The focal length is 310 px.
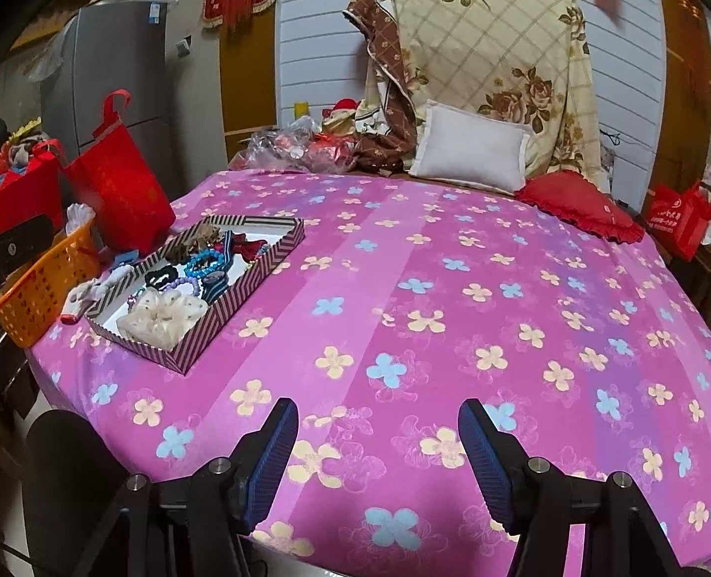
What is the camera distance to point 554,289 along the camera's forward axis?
0.40 metres

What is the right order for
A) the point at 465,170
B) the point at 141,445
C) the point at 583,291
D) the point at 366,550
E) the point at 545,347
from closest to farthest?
the point at 366,550, the point at 141,445, the point at 545,347, the point at 583,291, the point at 465,170

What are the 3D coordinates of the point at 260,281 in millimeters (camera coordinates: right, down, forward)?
(-132, -11, 412)

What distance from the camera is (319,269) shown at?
439 millimetres

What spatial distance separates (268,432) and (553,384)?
296mm

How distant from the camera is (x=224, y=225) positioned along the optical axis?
562mm

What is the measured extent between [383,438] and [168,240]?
0.58 m

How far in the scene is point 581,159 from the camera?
2.779 feet

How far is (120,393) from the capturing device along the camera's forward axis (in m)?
0.26

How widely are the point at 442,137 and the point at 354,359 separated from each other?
0.99 metres

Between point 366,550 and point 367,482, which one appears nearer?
point 366,550

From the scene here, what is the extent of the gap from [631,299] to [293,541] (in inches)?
24.15

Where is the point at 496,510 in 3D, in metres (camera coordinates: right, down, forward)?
(0.038, 0.059, 0.059)

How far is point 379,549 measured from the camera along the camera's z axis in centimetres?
15.0

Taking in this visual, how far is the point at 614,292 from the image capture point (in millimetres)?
401

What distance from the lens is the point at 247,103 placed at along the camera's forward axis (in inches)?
49.71

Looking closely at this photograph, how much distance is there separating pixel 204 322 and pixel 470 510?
1.023 feet

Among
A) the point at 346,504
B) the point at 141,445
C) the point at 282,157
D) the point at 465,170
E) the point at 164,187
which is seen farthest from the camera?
the point at 164,187

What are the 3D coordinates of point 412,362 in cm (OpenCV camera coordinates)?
(5.7, 7.3, 29.4)

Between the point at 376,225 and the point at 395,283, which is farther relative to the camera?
the point at 376,225

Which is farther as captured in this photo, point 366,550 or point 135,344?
point 135,344

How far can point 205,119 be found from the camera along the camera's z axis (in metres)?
1.37

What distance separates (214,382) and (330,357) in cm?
12.3
